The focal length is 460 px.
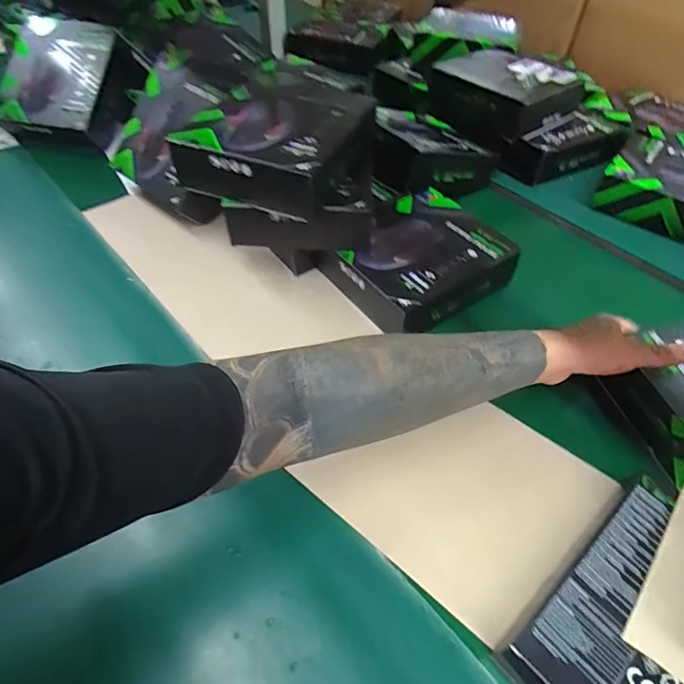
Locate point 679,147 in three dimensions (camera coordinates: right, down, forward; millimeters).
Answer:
(503, -287, 681)

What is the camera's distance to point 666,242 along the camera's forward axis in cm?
62.1

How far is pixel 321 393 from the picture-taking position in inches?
11.90

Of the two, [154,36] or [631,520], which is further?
[154,36]

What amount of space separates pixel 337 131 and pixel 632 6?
127.7cm

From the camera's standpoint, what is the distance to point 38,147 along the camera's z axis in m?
0.716

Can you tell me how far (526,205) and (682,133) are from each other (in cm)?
27.5

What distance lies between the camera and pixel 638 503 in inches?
13.27

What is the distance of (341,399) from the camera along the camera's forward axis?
12.28 inches

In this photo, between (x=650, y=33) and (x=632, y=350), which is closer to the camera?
(x=632, y=350)

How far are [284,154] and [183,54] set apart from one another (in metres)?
0.274

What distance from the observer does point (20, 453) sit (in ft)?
0.634

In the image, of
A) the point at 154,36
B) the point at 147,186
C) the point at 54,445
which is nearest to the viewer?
the point at 54,445

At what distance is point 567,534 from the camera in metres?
0.381

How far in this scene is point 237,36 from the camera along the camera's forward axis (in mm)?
777

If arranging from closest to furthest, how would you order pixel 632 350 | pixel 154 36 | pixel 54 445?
1. pixel 54 445
2. pixel 632 350
3. pixel 154 36

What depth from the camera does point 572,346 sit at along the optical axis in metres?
0.383

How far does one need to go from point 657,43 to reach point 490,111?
1012mm

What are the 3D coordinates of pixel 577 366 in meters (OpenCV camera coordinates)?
(0.205, 0.022, 0.396)

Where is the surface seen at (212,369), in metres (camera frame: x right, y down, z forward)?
(-0.078, 0.017, 0.282)

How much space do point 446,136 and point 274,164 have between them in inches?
13.89

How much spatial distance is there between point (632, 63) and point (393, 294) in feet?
4.556

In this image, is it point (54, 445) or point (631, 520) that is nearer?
point (54, 445)
